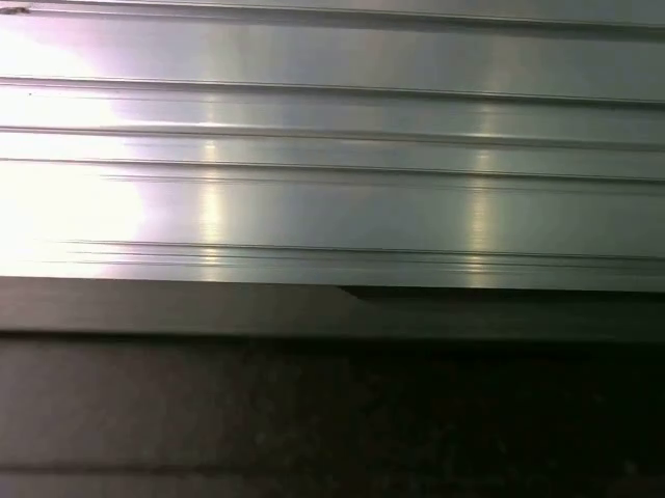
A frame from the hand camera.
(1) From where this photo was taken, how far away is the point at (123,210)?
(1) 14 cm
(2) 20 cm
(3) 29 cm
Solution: (2)
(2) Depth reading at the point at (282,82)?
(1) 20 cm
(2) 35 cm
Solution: (1)
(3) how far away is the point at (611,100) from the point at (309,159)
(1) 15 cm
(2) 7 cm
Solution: (1)
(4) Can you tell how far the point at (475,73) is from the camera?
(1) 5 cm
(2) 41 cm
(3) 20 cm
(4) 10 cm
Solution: (3)
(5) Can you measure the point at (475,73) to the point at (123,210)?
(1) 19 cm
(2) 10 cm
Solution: (1)
